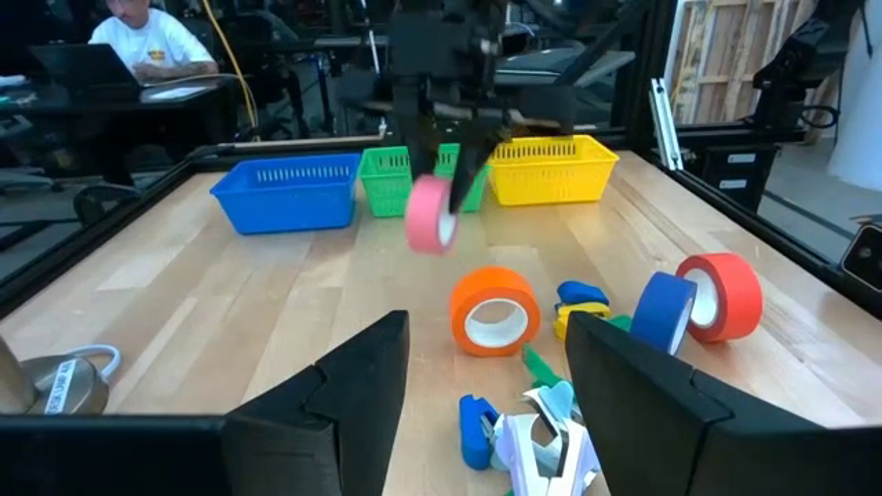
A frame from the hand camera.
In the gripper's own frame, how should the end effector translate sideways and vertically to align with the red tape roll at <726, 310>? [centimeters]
17.5 cm right and 8.0 cm down
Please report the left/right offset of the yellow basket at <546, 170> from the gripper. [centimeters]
10.6 cm right
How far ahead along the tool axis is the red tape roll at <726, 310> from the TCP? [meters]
0.166 m
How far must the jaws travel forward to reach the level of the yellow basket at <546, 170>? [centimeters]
42.3 cm
